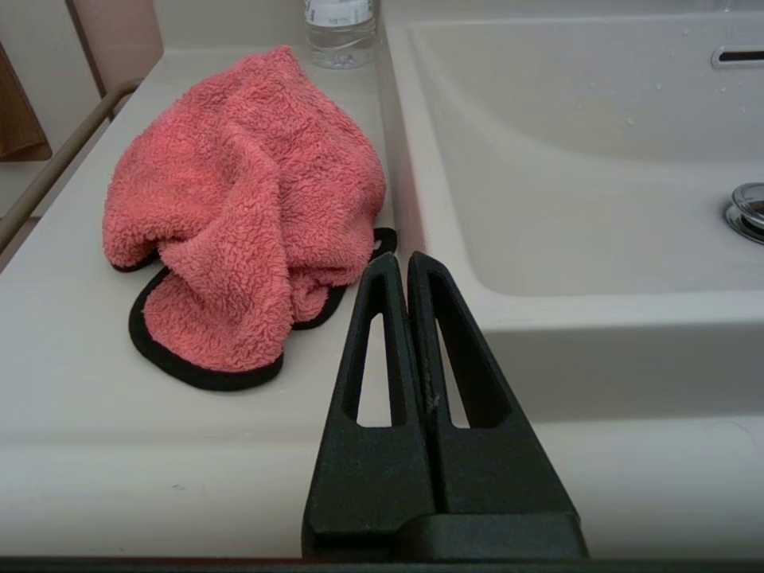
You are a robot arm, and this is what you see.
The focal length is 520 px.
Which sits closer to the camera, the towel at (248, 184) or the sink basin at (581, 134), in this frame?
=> Looks like the towel.
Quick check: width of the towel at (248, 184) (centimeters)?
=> 15.0 cm wide.
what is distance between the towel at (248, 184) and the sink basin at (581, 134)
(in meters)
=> Best guess: 0.365 m.
